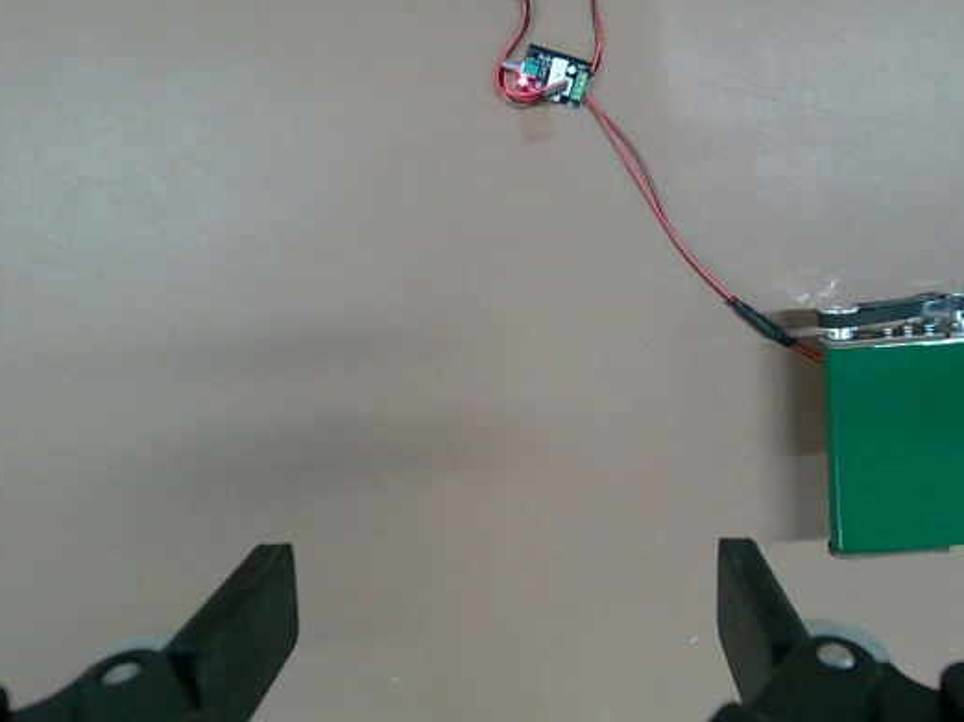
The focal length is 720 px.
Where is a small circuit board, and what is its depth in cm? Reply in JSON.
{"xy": [547, 67], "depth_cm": 52.6}
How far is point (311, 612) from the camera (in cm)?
58.5
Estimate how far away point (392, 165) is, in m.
0.546
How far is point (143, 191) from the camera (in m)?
0.550
